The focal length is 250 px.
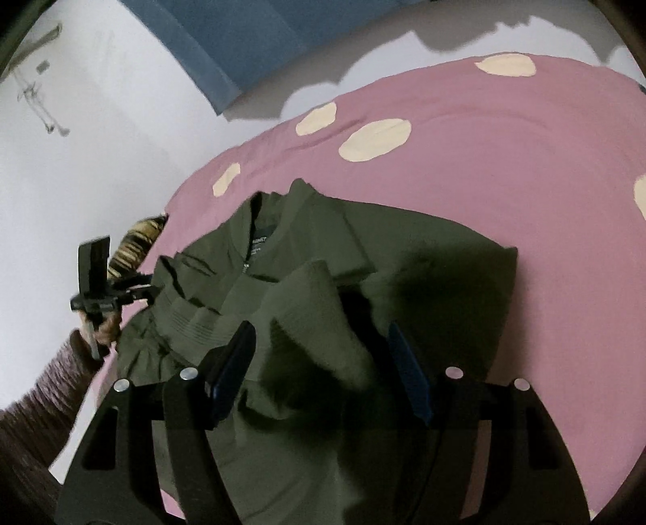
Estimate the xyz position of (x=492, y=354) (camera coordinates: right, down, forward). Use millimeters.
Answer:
(87, 48, 101)

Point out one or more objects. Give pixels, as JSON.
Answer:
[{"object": "white wall", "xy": [101, 141]}]

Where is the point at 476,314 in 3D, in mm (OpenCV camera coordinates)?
(81, 28, 112)

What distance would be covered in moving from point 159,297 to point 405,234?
0.31m

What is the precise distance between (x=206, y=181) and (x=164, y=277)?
424 mm

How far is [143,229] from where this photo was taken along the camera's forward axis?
734 mm

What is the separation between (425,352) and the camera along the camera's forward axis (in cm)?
8.2

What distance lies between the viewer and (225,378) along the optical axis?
0.07 metres

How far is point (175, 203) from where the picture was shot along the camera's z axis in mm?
812

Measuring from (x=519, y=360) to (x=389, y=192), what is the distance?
0.18 metres

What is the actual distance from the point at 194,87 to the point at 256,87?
0.29 metres

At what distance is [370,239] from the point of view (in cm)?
18.9

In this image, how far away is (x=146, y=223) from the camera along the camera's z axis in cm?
75.6

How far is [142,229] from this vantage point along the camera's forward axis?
740mm

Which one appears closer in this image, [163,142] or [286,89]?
[286,89]

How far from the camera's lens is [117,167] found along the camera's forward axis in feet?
2.83

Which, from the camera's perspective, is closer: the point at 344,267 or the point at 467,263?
the point at 467,263

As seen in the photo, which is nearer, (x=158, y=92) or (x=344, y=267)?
(x=344, y=267)
